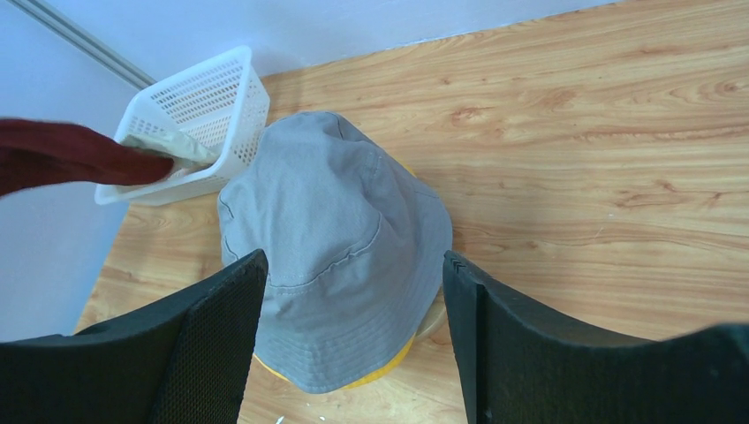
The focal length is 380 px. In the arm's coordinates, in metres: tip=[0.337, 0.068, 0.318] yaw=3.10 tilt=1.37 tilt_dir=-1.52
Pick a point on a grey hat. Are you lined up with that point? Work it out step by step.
Grey hat: pixel (326, 205)
Spot straight below the gripper: (494, 352)
Gap right in the image: about -0.056 m
Gap up in the image: about 0.068 m
Image right, in the arm's axes = (cos(yaw), sin(yaw)) = (cos(3.10), sin(3.10)) = (-0.999, 0.042)
Image up, in the arm's axes = (-sin(yaw), cos(yaw)) = (-0.042, -0.999)
Move = gap right * image right + gap up * image up = -0.056 * (-0.999, 0.042) + 0.068 * (-0.042, -0.999) = (0.053, -0.070) m
Goal = tip + move = (0.337, 0.068) + (0.053, -0.070) = (0.390, -0.002) m
Distance to move = sqrt(0.053^2 + (-0.070)^2) = 0.088 m
Lined up (within 0.02 m)? 0.088 >= 0.02, so no
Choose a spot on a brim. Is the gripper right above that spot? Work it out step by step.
Brim: pixel (323, 366)
Spot straight below the gripper: (494, 352)
Gap right in the image: about -0.113 m
Gap up in the image: about -0.021 m
Image right, in the arm's axes = (cos(yaw), sin(yaw)) = (cos(3.10), sin(3.10)) = (-0.999, 0.042)
Image up, in the arm's axes = (-sin(yaw), cos(yaw)) = (-0.042, -0.999)
Move = gap right * image right + gap up * image up = -0.113 * (-0.999, 0.042) + (-0.021) * (-0.042, -0.999) = (0.114, 0.016) m
Goal = tip + move = (0.337, 0.068) + (0.114, 0.016) = (0.451, 0.084) m
Distance to move = sqrt(0.114^2 + 0.016^2) = 0.115 m
Lined up (within 0.02 m)? 0.115 >= 0.02, so no
